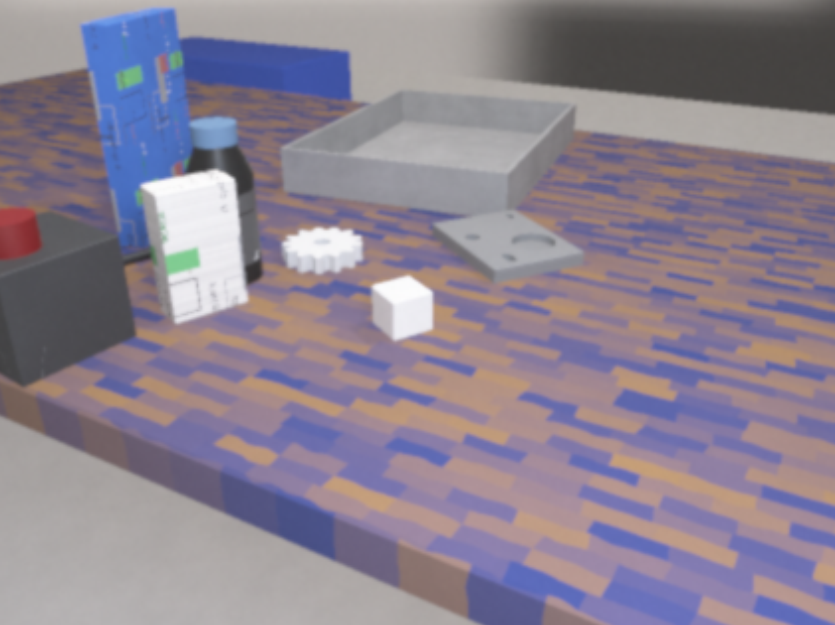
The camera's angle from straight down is 63 degrees.
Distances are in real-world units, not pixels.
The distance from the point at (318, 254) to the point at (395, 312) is 0.119 m.
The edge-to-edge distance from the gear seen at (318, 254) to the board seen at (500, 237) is 0.063 m.
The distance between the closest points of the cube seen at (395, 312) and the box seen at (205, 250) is 0.090 m.
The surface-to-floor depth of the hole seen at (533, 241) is 0.006 m.
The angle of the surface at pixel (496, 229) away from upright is 90 degrees.
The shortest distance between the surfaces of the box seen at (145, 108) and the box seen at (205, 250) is 0.110 m.
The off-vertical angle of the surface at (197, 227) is 0 degrees.
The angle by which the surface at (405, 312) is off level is 90 degrees.
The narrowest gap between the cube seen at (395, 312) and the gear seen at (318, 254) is 0.083 m.
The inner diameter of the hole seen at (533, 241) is 0.033 m.
